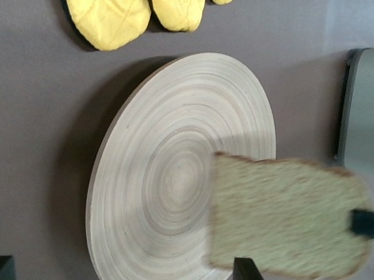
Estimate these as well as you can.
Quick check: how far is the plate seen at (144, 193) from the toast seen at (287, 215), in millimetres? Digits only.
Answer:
146
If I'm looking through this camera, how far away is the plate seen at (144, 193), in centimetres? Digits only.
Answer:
39.1
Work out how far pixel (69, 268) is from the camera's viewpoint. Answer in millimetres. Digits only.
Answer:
358
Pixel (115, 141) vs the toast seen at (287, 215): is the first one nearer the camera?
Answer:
Yes.
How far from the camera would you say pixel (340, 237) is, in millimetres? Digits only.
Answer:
375
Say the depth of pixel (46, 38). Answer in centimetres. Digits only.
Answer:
29.7
